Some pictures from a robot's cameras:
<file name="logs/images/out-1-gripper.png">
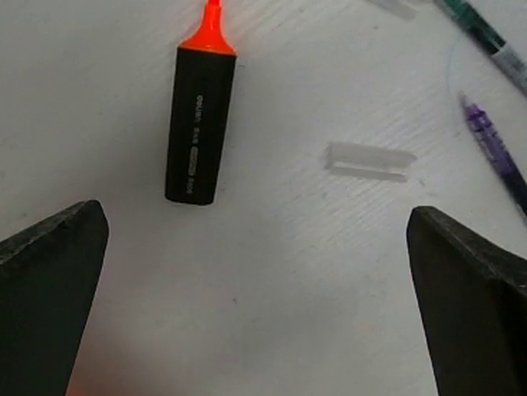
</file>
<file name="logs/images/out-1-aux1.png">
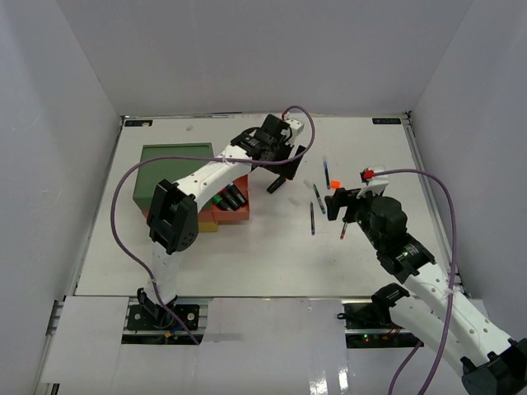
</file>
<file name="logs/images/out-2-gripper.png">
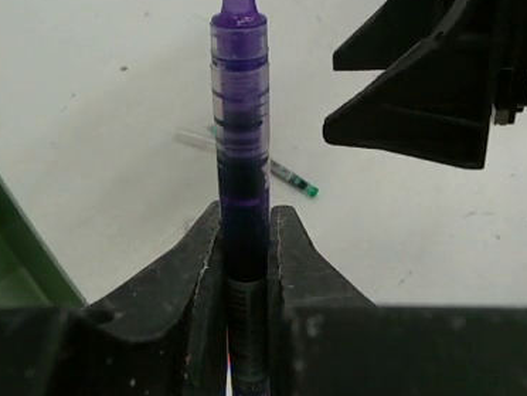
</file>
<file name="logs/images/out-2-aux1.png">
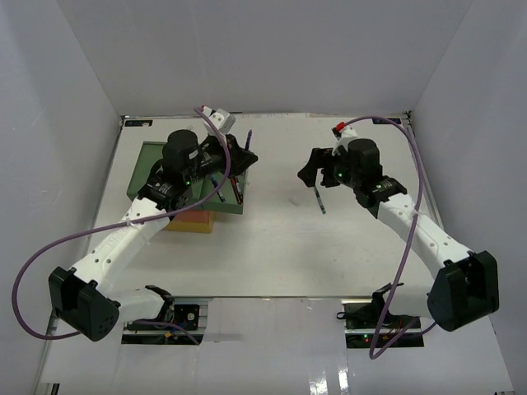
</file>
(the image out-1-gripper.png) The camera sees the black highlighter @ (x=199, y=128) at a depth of 10.2 inches.
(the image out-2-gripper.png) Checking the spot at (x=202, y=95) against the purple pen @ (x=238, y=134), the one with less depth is the purple pen @ (x=238, y=134).
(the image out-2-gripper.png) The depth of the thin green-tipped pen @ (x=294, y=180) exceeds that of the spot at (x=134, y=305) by 17.2 inches.
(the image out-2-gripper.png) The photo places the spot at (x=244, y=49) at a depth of 3.5 inches.
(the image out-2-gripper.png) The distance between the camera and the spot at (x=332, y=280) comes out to 3.7 inches.
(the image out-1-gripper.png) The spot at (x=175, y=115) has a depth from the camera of 10.2 inches.
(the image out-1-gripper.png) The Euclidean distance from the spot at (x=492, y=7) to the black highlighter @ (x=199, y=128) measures 6.1 inches.
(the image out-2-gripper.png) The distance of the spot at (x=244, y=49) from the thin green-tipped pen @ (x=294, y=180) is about 17.0 inches.
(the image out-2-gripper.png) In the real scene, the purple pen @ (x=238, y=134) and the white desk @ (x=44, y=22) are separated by 19.5 inches, point to point.
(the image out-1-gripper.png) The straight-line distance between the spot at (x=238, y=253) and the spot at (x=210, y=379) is 2.8 inches.
